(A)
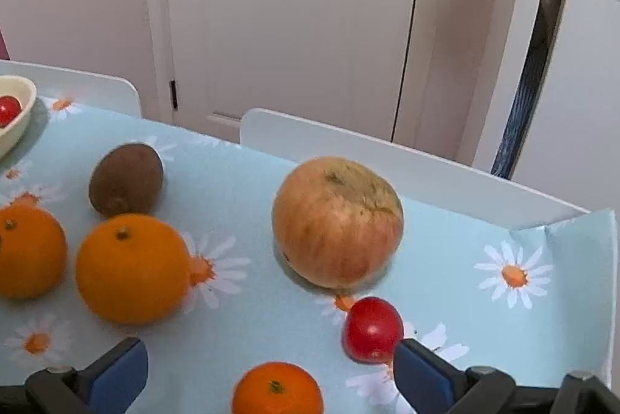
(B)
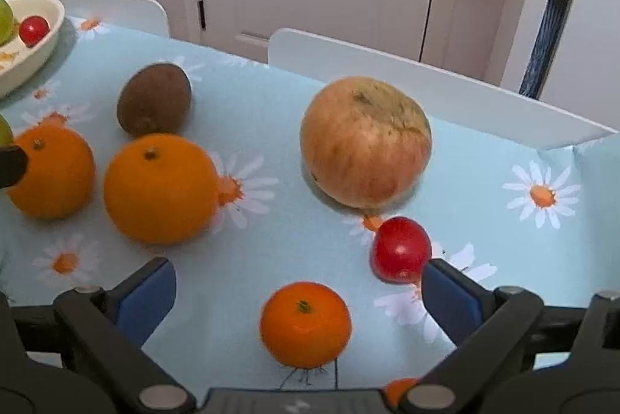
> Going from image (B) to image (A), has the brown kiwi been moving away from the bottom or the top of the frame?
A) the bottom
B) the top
B
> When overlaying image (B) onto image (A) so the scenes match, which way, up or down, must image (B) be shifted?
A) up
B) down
B
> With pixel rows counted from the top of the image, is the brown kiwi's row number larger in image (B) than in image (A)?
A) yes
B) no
B
